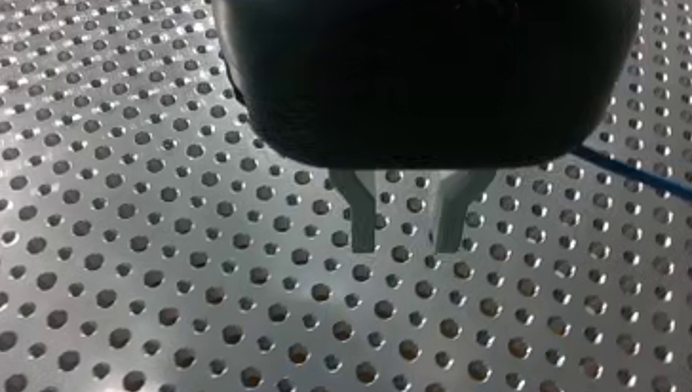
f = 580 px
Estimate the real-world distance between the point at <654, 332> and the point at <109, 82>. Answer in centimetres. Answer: Best guess: 29.5 cm.
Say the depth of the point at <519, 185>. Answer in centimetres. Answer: Approximately 28.0 cm.
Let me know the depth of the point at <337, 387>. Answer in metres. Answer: 0.222 m, roughly.
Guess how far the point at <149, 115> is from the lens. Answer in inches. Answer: Looks like 12.1 in.
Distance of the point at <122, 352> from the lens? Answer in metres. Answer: Approximately 0.230 m.
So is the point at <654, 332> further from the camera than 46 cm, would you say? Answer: No
